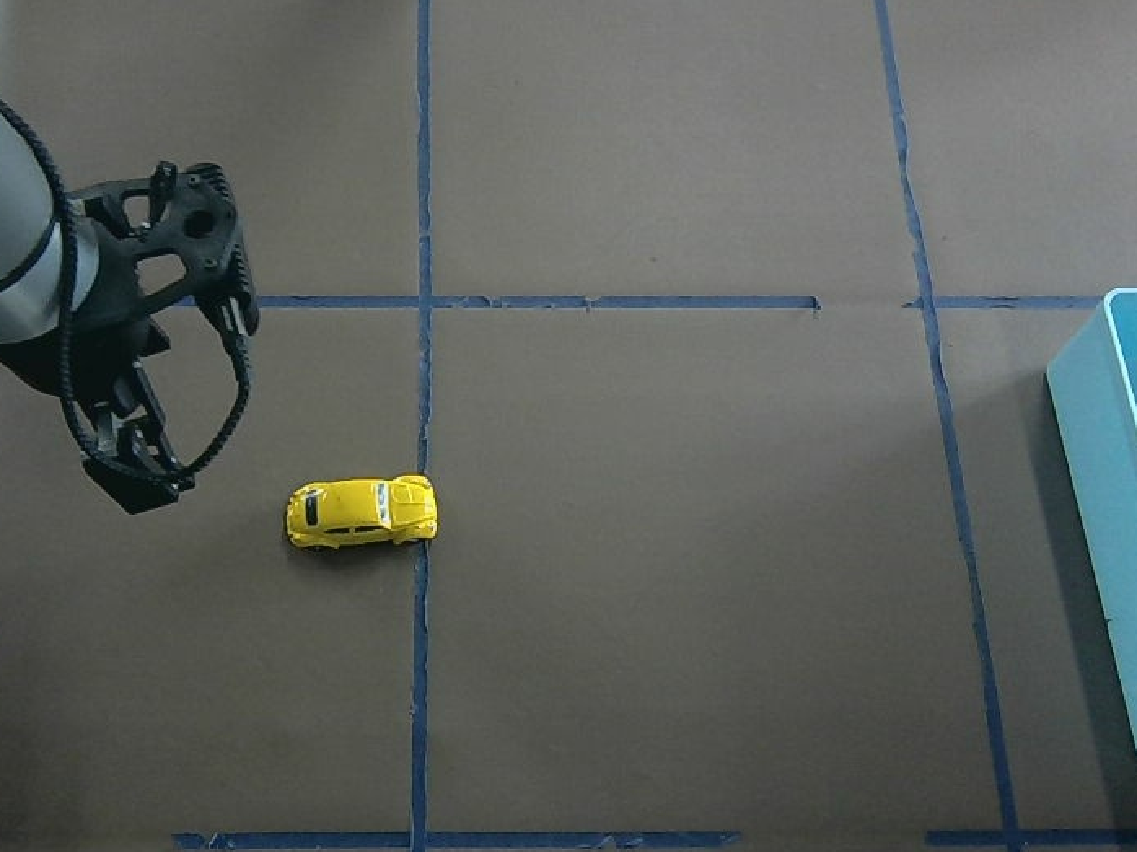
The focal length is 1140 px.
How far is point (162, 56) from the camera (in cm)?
98.0
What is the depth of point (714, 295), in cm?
89.9
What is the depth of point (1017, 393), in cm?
87.1
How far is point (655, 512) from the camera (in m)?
0.841
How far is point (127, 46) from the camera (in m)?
0.982
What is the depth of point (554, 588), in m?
0.819
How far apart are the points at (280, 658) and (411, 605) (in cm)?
9.9
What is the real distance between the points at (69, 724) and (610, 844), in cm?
37.7
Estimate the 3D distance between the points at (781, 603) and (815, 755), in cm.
10.6
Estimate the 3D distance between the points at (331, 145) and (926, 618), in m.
0.590
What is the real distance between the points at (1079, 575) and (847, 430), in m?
0.190
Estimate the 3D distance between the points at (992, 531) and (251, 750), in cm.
55.3
